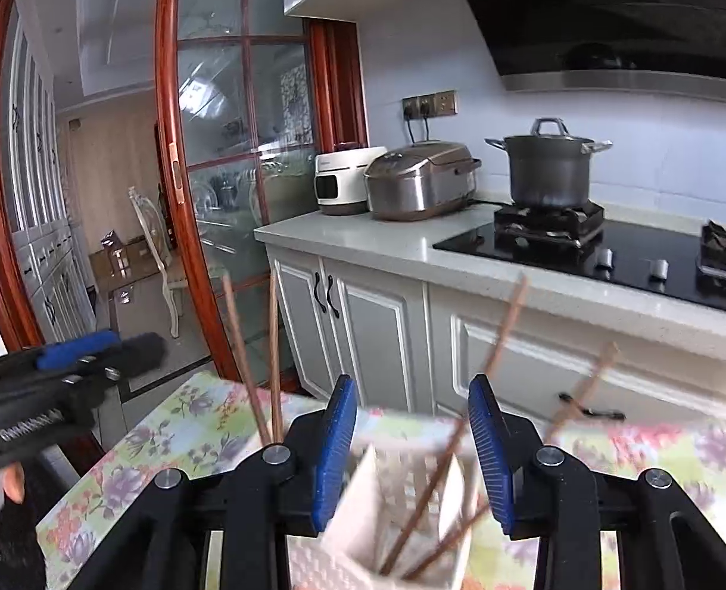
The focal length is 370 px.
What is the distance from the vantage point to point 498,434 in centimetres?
8.6

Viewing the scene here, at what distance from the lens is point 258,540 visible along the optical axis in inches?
2.20

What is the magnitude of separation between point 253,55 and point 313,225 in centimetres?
80.1

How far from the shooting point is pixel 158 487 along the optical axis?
67 mm

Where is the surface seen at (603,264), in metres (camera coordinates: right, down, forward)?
(0.394, -0.052, 0.512)

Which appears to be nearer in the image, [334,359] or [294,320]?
[334,359]

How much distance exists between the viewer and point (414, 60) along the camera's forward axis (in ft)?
3.883

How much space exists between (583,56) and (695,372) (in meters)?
0.768

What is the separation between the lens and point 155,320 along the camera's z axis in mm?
2880

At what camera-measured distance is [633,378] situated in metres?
0.445

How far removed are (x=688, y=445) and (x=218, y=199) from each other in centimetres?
150.4

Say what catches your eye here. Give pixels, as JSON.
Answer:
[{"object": "utensil holder", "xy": [408, 523]}]

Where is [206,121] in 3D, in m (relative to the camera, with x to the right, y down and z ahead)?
(-0.612, -0.649, 1.195)

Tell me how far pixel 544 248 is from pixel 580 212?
0.436 feet

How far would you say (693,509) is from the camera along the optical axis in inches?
1.67

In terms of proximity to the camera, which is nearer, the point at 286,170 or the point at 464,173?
the point at 464,173

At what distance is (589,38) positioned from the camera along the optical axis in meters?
0.589

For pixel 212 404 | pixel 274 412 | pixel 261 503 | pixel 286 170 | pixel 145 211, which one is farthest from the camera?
pixel 145 211
